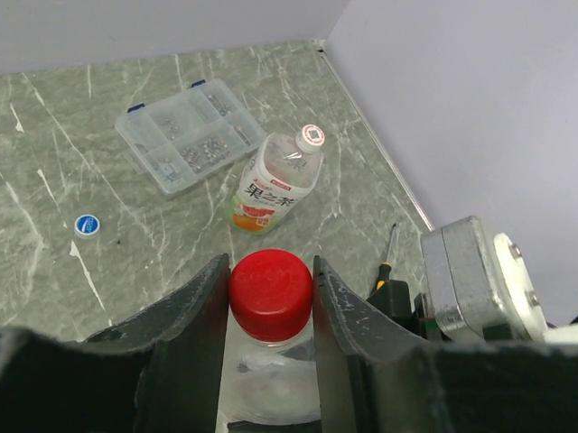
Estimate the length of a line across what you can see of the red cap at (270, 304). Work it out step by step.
Actual span ≈ 3.3 cm
Endpoints: (270, 249), (270, 341)
Span in the image = 341 − 249 = 92 px
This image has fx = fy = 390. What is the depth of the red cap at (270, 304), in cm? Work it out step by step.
Depth = focal length × actual span ÷ span in the image = 390 × 3.3 ÷ 92 = 14.0 cm
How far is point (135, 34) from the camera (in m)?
0.62
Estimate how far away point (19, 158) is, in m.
0.52
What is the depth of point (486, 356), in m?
0.03
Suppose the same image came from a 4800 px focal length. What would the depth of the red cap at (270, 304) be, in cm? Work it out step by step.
Depth = focal length × actual span ÷ span in the image = 4800 × 3.3 ÷ 92 = 172.2 cm
